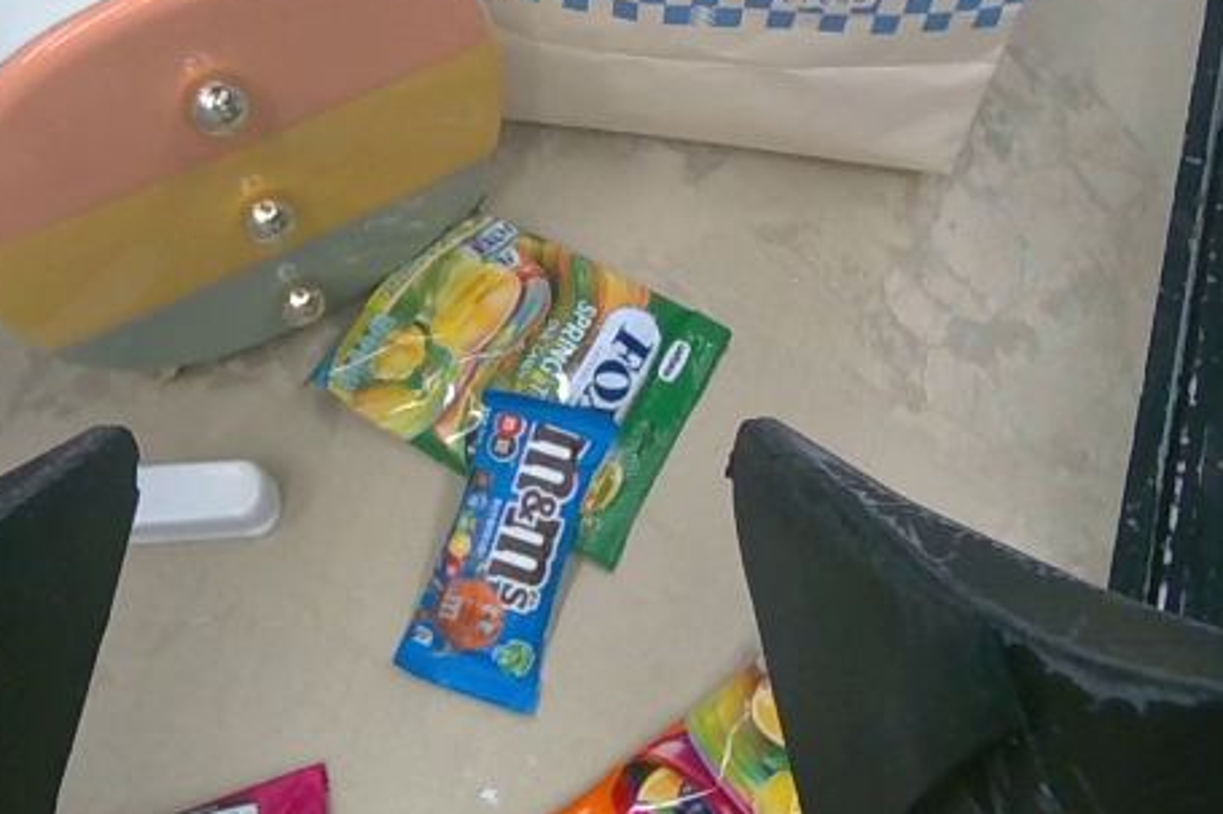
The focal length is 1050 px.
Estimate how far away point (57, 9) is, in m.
0.324
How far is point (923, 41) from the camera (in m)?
0.479
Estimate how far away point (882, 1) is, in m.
0.459
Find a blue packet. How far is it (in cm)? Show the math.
Pixel: (485, 611)
Endpoints: (462, 693), (558, 405)
Size in the image = √((558 - 462)² + (693 - 405)²) = 304 px
True size ≈ 13.4 cm
Distance from the camera = focal length × true size / size in the image = 1050 × 13.4 / 304 = 46.3 cm
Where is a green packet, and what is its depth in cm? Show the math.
Pixel: (495, 307)
Endpoints: (371, 297), (670, 449)
Size in the image = √((670 - 371)² + (449 - 297)²) = 335 px
True size ≈ 16.5 cm
Distance from the camera = focal length × true size / size in the image = 1050 × 16.5 / 335 = 51.7 cm
